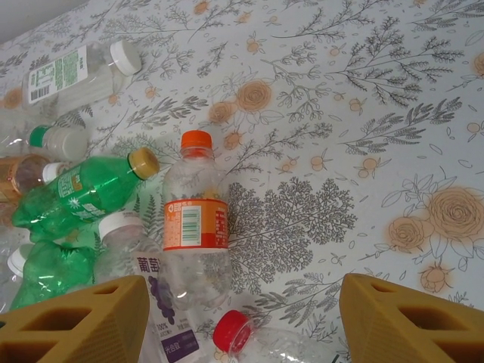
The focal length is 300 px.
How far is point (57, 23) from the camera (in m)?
0.476
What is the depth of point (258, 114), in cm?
32.0
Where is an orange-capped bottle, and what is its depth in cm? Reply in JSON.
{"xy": [195, 243], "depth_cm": 23.9}
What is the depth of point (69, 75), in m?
0.368
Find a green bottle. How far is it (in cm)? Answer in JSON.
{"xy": [96, 188], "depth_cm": 28.9}
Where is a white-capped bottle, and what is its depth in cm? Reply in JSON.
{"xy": [83, 77], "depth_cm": 35.9}
